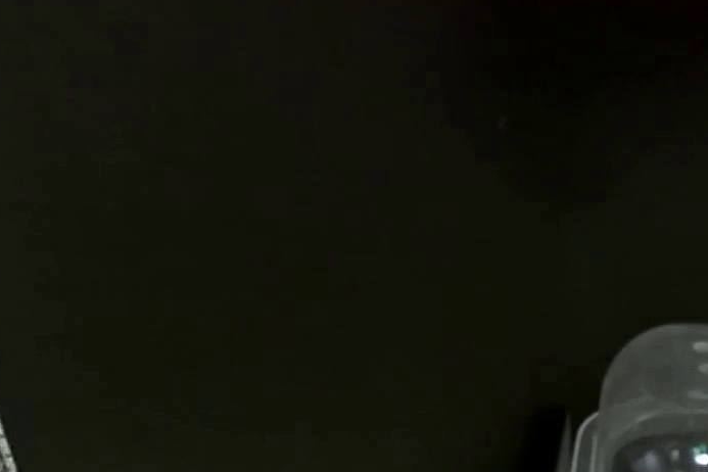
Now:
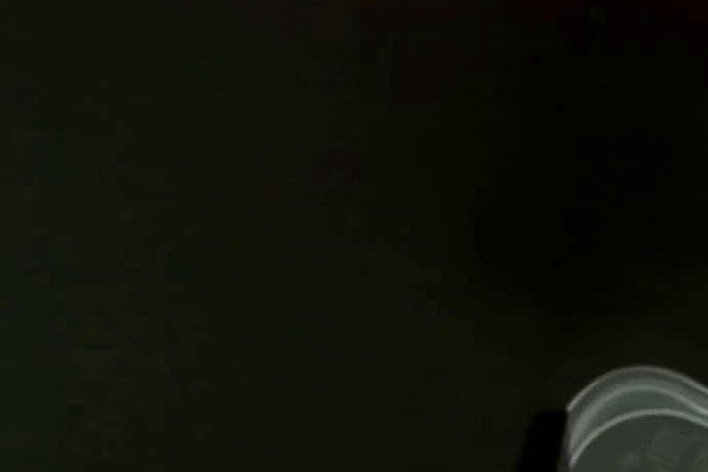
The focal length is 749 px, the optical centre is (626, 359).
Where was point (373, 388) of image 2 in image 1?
[386, 108]
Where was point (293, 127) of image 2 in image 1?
out of view
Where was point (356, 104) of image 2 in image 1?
out of view
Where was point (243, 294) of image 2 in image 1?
out of view
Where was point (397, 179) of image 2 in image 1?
out of view
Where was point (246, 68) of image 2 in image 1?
out of view
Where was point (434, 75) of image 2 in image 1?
out of view
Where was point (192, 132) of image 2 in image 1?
out of view
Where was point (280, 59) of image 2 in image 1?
out of view
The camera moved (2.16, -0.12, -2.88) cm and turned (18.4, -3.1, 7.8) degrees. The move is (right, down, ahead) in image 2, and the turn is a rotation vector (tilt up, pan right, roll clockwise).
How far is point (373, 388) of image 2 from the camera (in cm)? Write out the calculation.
In image 1: (386, 108)
Lens distortion: small
Corrected for the turn = (386, 108) rotated by (-18.4, 3.1, -7.8) degrees = (426, 388)
Disparity in x = 426 - 373 = 53 px
Pixels from centre = 426 - 626 = -200 px
Depth = (focal length * move right - pixels from centre * move ahead) / disparity = (749 * 2.16 - (-200) * (-2.88)) / 53 = (1617.84 - 576) / 53 = 1041.84 / 53 = 19.7 cm
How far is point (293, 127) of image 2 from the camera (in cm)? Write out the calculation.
In image 1: out of view, so can't triangulate
Depth ≈ 17.0 cm
